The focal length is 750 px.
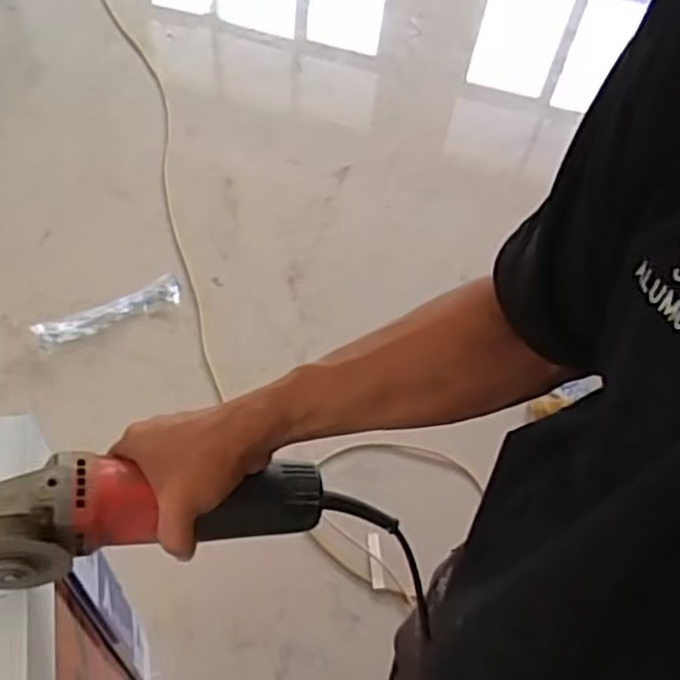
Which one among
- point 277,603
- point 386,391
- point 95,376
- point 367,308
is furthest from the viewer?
point 367,308

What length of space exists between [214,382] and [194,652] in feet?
1.775

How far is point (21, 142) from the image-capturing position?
6.534 feet

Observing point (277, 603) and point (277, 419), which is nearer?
point (277, 419)

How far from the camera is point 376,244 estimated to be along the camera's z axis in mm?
1880

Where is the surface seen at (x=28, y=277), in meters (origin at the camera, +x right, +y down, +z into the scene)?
(-0.738, -0.149, 1.758)

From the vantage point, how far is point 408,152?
2.189 metres

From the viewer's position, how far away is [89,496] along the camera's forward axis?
51.0 centimetres

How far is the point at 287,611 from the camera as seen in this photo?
1324 millimetres

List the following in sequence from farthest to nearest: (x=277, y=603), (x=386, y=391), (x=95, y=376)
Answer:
1. (x=95, y=376)
2. (x=277, y=603)
3. (x=386, y=391)

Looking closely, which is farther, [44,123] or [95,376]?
[44,123]

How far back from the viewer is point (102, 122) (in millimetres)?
2059

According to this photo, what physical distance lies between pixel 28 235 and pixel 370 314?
0.839 metres

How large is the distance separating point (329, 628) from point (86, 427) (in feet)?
1.965

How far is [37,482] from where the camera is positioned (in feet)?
1.665

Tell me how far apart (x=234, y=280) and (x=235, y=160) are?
0.391 meters

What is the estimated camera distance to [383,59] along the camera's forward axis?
2.435m

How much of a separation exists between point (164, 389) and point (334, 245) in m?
0.577

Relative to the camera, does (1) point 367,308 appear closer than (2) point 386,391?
No

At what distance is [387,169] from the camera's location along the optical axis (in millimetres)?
2062

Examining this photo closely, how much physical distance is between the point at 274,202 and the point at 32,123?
712 millimetres

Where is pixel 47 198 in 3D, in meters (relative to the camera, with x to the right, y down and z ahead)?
(-0.705, -0.341, 1.803)

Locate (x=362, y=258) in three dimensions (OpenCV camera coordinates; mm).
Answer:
(55, -198, 1842)
